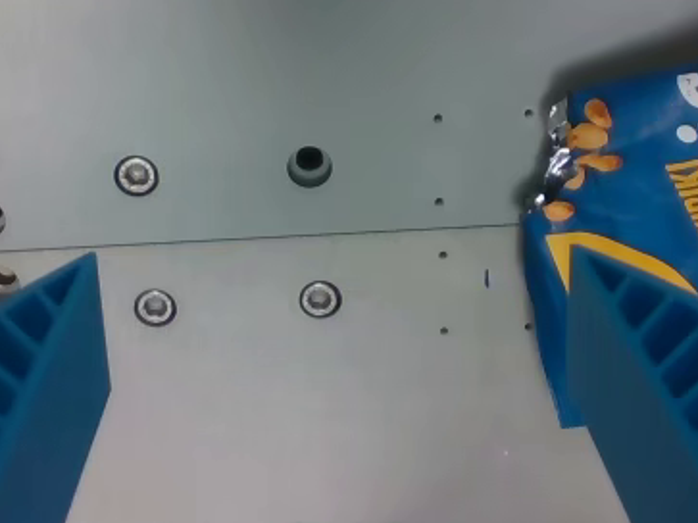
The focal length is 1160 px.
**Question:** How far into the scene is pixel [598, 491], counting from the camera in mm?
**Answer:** 534

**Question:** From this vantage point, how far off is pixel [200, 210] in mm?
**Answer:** 472

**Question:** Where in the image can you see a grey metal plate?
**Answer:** [281, 12]

